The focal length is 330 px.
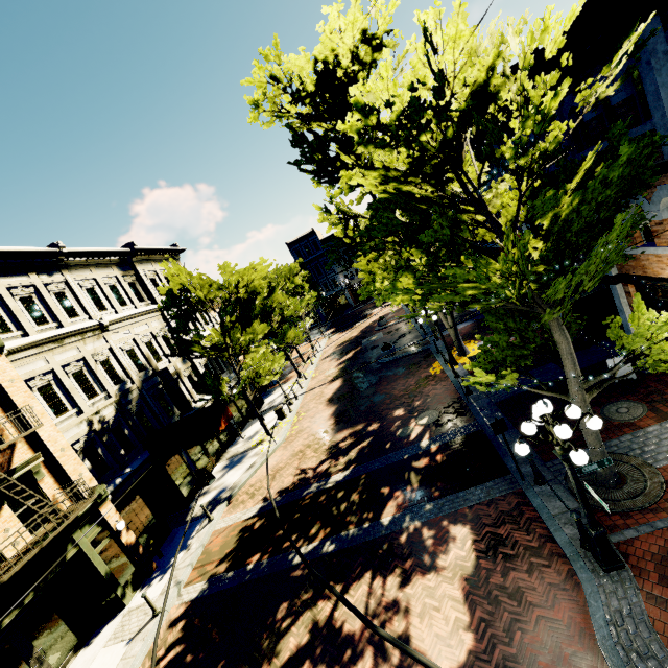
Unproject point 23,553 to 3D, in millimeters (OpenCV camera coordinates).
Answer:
(-9014, 6378, 9695)

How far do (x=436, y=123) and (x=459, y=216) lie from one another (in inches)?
67.6

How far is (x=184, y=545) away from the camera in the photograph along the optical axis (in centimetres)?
1407

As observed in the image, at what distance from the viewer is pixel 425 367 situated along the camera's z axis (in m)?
19.3

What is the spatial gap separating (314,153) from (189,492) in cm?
1807

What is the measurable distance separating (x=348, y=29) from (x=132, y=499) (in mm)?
20133

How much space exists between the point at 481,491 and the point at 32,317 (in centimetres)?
1844

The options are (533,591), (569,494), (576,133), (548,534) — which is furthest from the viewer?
(576,133)

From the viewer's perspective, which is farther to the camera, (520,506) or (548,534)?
(520,506)

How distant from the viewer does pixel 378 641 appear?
7.23m

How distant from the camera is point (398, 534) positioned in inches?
375

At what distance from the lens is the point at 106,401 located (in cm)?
1549

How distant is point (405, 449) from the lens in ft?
42.9

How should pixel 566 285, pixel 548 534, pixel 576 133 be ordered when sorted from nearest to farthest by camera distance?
1. pixel 566 285
2. pixel 548 534
3. pixel 576 133

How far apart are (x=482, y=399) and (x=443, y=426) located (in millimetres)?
1959

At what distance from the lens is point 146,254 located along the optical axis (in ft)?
73.4

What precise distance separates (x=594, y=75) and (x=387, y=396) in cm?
1446

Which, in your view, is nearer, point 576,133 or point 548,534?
point 548,534

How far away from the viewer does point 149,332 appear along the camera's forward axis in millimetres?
20359

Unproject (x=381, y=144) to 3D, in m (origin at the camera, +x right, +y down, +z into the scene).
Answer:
(0.91, -3.62, 6.38)

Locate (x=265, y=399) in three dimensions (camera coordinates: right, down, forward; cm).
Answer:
(-596, 568, 2909)

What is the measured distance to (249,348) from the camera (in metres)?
20.7
